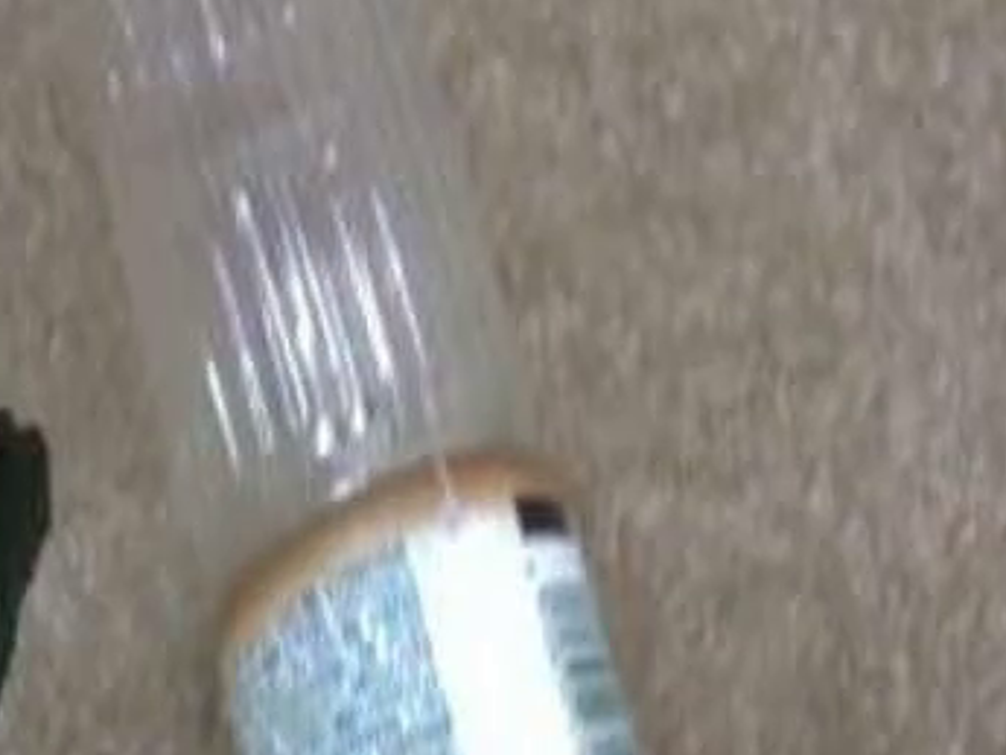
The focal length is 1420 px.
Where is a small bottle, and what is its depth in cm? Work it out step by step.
Pixel: (424, 701)
Opposite edges: (223, 680), (590, 586)
Apparent size = √((590 − 223)² + (680 − 586)²) = 379 px
Physical size ≈ 5.0 cm
Depth = focal length × physical size ÷ apparent size = 1420 × 5.0 ÷ 379 = 18.7 cm
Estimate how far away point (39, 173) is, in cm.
22.3
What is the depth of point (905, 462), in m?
0.268
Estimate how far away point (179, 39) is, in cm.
20.5
